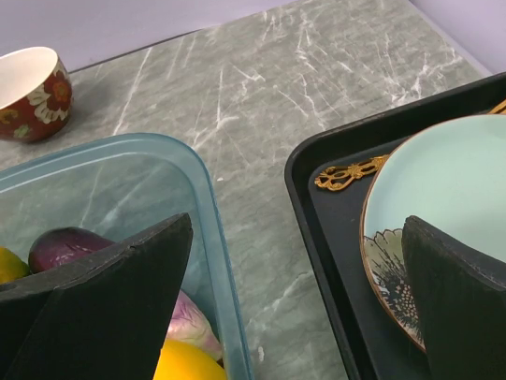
[request] To drag the food located at (59, 246) away from the lemon located at (188, 376), should I pull it rightward in the picture?
[reply] no
[request] If the food located at (59, 246) were slid straight toward the lemon located at (188, 376), would it move right or left across the image?
[reply] right
